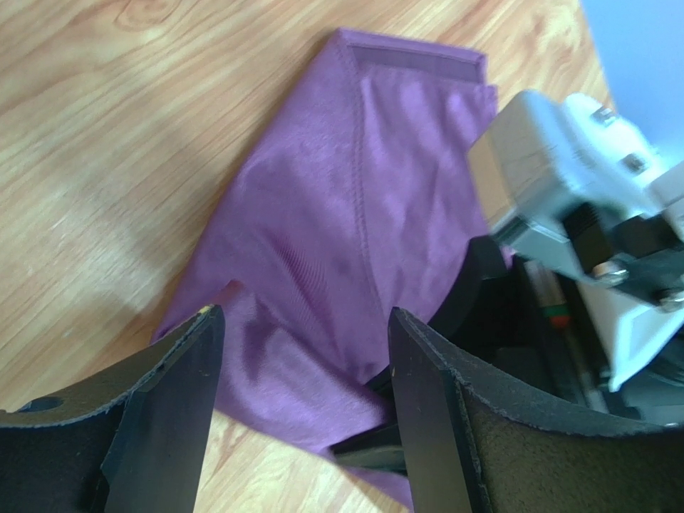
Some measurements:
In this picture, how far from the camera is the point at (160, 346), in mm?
Roughly 103 millimetres.
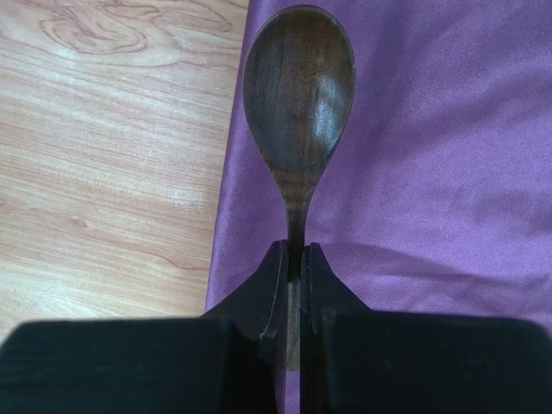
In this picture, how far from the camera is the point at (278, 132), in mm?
Roughly 112 millimetres.
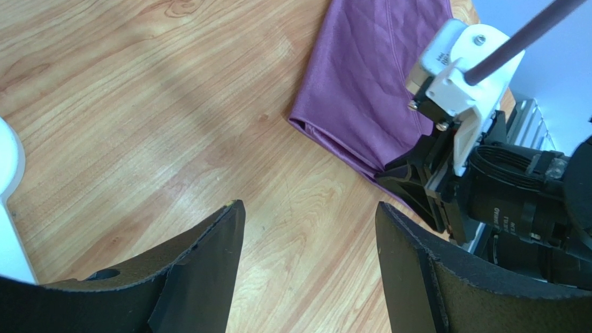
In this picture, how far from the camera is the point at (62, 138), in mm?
Roughly 200 millimetres.
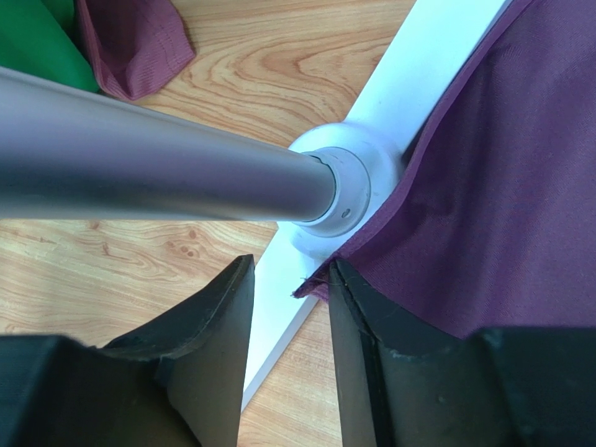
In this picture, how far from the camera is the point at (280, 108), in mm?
Roughly 203 millimetres.
